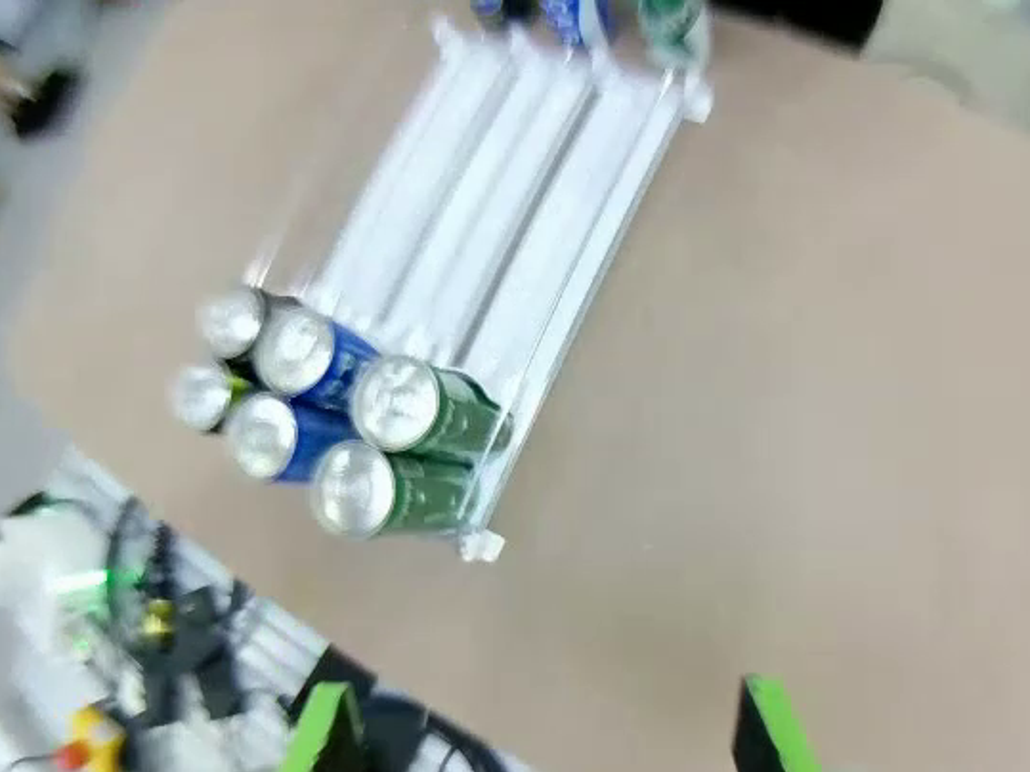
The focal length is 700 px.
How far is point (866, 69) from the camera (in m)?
0.440
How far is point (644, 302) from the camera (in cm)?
47.4
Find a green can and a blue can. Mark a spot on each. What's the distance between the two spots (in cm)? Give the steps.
Green can: pixel (411, 406), depth ≈ 35.8 cm
Blue can: pixel (308, 358), depth ≈ 37.3 cm
Difference across the image ≈ 7.2 cm
Depth difference = 37.3 - 35.8 = 1.5 cm
Total distance = √(difference across the image² + depth difference²) = √(7.2² + 1.5²) = 7.4 cm
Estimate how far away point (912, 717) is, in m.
0.417
